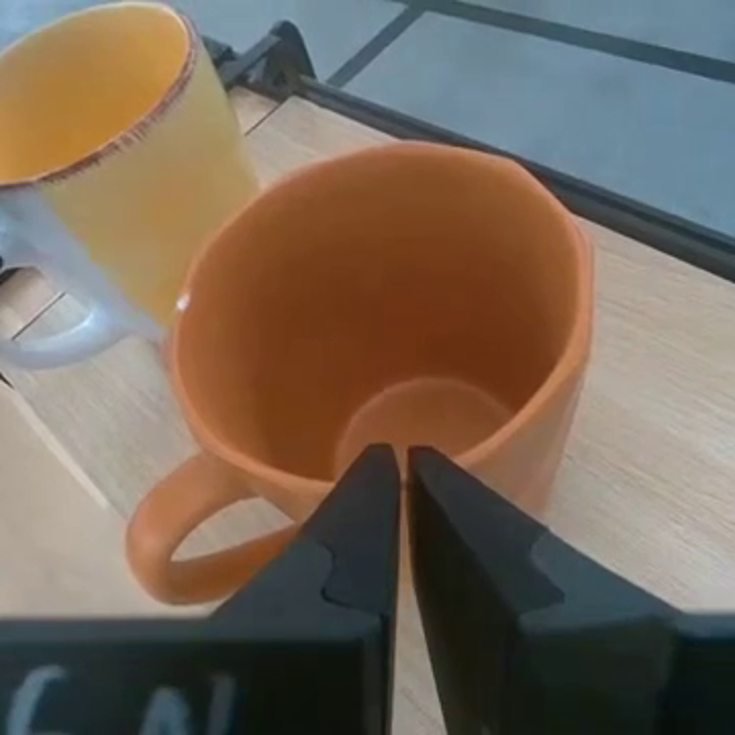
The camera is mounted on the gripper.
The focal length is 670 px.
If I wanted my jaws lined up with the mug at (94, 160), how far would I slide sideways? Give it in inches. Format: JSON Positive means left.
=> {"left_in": 3.2}
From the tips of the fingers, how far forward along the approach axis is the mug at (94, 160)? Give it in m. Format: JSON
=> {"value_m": 0.095}
